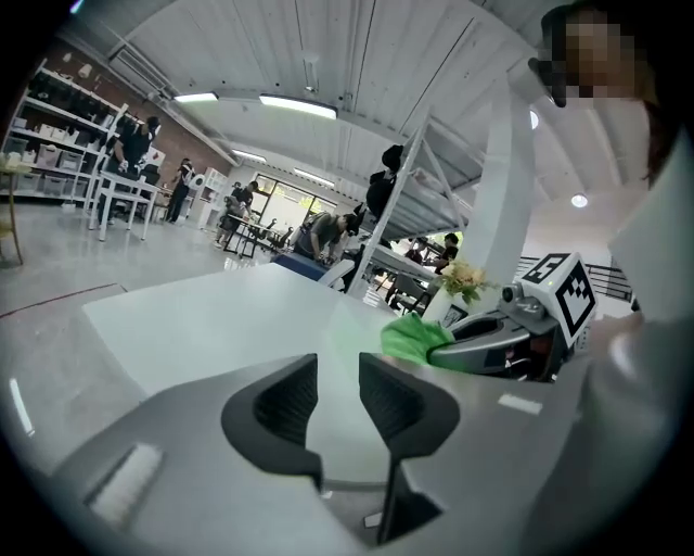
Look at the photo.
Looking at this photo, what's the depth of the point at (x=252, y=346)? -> Depth: 7.1 in.
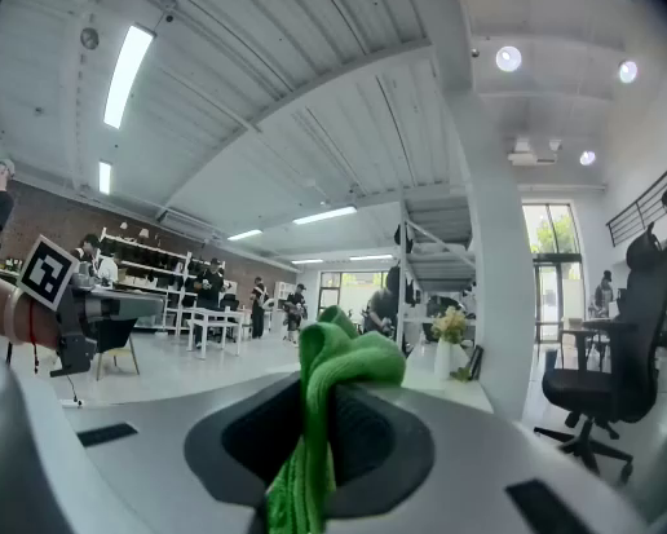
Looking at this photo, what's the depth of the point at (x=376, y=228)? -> Depth: 167.6 in.
